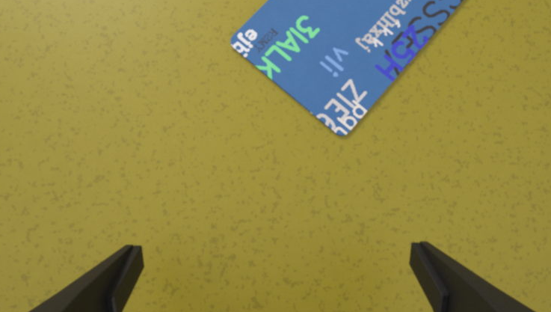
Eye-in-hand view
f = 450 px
I need to know: is the card at (343, 42) over 10cm from the camera?
Yes.
Could you tell me how far apart the card at (343, 42) and the spot at (335, 59) really are? Tell me briefly.
About 0.8cm, straight-line.
does the spot at (362, 7) exceed 9cm in distance from the camera
Yes.
Let me check the distance from the spot at (364, 63) to the spot at (185, 40). Tell me briefly.
About 6.5cm apart.
